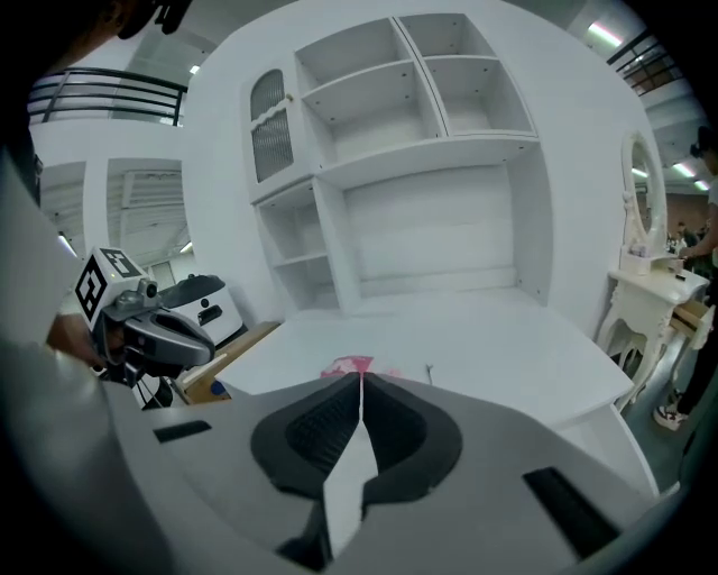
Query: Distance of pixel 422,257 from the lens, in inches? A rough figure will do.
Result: 27
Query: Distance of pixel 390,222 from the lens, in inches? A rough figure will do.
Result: 27
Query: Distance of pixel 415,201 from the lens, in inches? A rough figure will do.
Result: 25
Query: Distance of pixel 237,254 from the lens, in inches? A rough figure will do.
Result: 41
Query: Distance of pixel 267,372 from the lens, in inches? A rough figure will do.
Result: 15
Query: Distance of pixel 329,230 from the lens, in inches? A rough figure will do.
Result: 21
